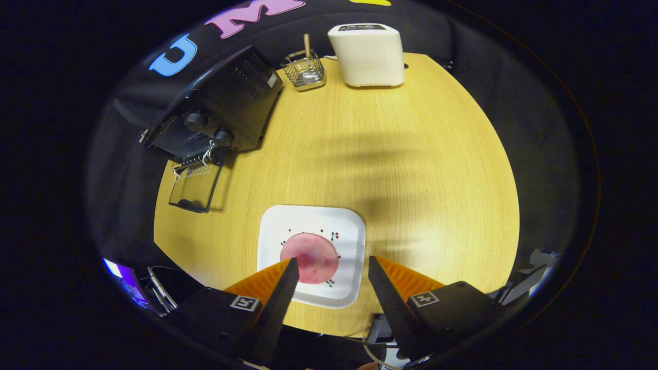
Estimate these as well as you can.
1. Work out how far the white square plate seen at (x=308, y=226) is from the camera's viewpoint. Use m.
0.236
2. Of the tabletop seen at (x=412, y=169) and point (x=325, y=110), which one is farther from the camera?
point (x=325, y=110)
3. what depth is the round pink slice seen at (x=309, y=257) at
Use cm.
21.0
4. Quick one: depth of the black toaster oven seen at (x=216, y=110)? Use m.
0.177
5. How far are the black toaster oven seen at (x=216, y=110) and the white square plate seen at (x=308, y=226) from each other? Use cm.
24.9
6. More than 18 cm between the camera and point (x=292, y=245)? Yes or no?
yes
